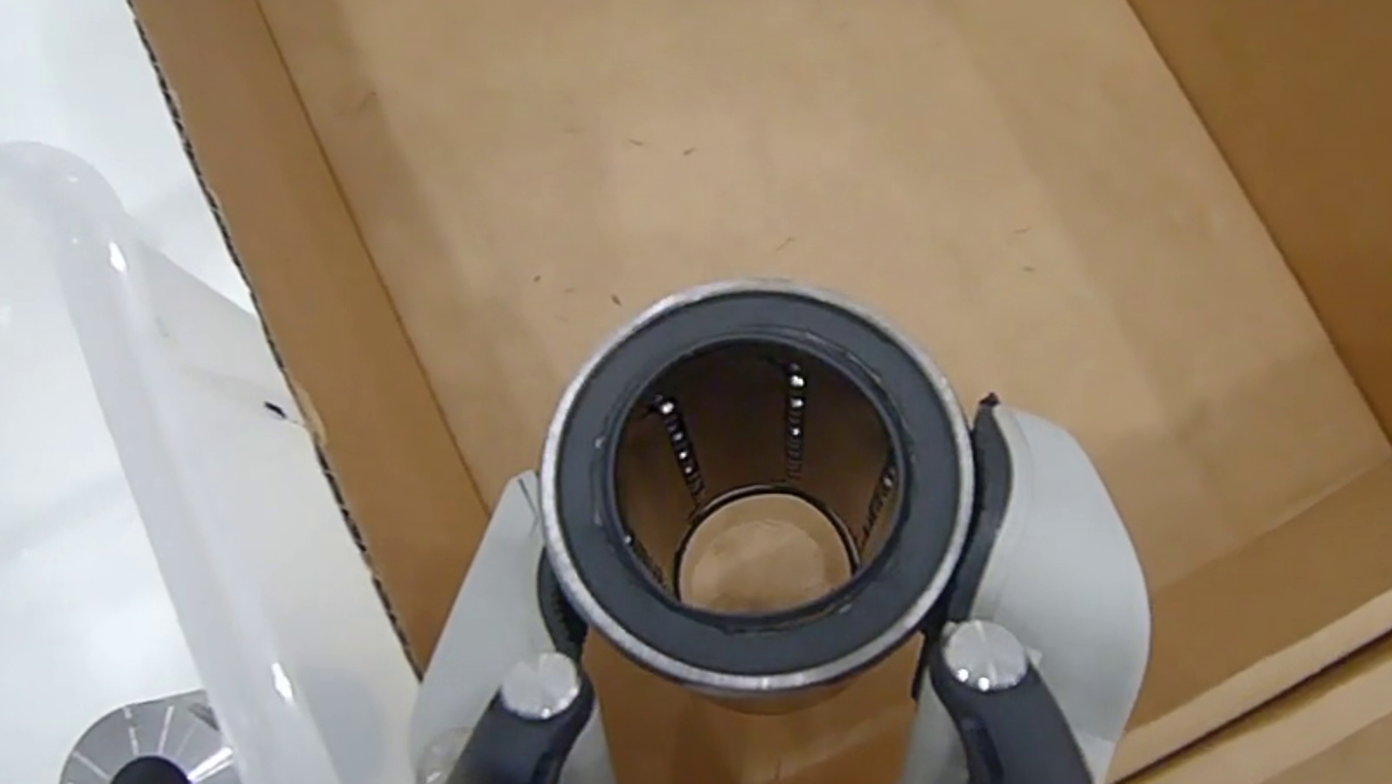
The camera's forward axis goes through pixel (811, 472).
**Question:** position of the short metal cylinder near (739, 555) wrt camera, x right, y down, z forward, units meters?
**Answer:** (-0.011, 0.019, 0.192)

